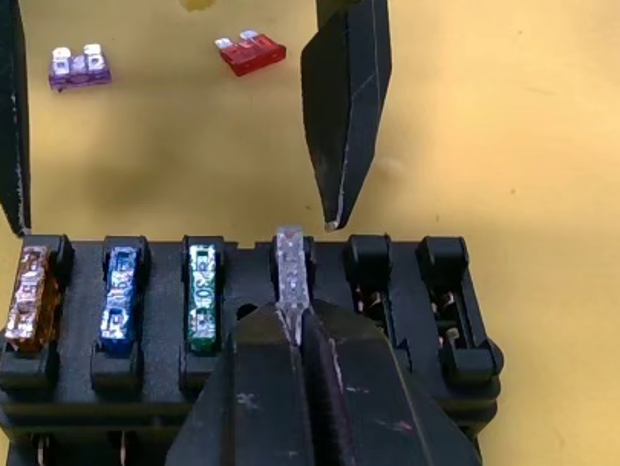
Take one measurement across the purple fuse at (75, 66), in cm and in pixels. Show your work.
Actual size ~ 1.7 cm
Endpoints: (49, 71), (106, 62)
Apparent size = sqrt((106 - 49)**2 + (71 - 62)**2) = 58 px
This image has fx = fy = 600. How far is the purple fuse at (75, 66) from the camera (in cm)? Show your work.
Distance = focal length * actual size / apparent size = 600 * 1.7 / 58 = 17.6 cm
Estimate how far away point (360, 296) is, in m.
0.13
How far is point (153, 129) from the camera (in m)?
0.17
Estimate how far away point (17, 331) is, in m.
0.10
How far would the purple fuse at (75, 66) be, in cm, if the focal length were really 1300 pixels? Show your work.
Distance = focal length * actual size / apparent size = 1300 * 1.7 / 58 = 38.1 cm
